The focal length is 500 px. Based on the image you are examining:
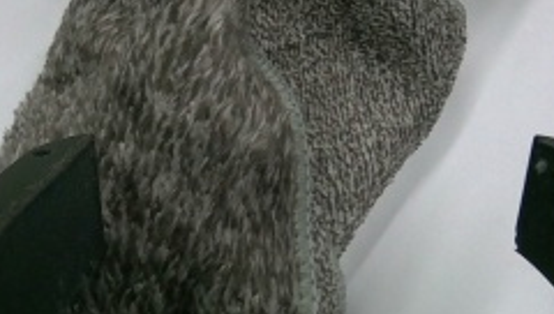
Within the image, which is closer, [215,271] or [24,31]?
[215,271]

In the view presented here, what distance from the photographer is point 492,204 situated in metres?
0.173

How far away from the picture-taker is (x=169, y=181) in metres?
0.103

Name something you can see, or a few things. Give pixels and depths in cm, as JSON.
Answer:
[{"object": "cloth", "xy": [238, 148], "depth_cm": 11.2}]

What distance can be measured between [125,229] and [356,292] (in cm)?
8.1

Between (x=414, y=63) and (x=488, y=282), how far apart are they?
7.3cm

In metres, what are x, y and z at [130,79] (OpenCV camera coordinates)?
(-0.031, -0.016, 0.104)

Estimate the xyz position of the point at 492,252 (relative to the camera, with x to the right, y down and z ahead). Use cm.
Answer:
(6.9, 3.1, 16.5)

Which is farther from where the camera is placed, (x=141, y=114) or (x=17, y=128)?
(x=17, y=128)

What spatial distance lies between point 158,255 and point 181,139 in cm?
2.4

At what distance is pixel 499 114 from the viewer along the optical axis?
19.1 centimetres

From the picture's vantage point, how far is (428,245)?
164 millimetres

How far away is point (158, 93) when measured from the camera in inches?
4.07

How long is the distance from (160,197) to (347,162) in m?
0.070

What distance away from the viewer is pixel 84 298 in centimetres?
10.1

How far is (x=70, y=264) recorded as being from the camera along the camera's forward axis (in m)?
0.080

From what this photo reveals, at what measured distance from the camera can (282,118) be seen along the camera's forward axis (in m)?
0.129

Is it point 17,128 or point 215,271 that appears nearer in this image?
point 215,271
